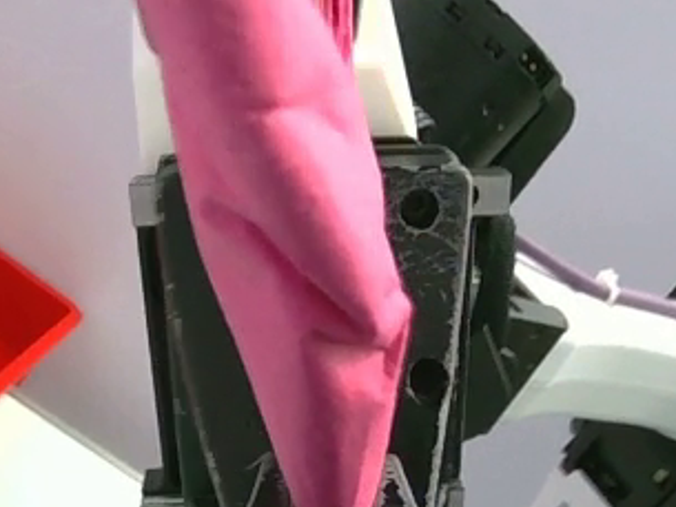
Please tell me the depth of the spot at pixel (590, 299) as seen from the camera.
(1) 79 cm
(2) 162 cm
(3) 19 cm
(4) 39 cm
4

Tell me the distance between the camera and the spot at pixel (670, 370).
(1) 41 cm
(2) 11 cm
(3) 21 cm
1

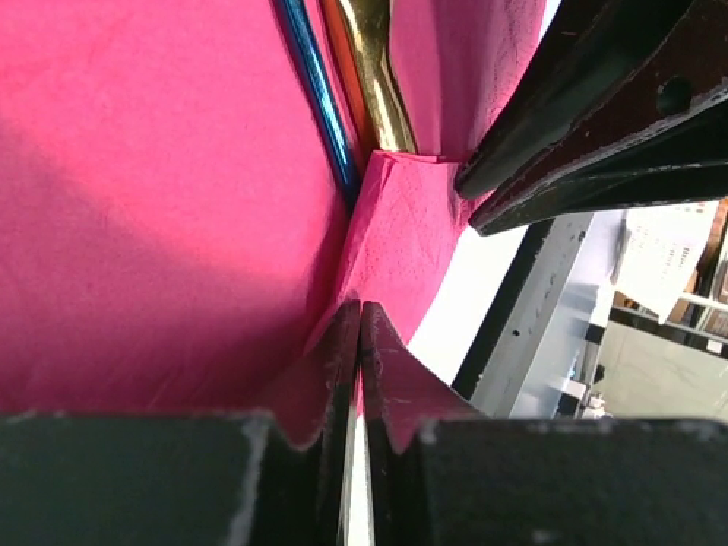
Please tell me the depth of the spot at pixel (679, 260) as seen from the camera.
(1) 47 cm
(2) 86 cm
2

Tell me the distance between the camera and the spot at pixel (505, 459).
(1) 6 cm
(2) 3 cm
2

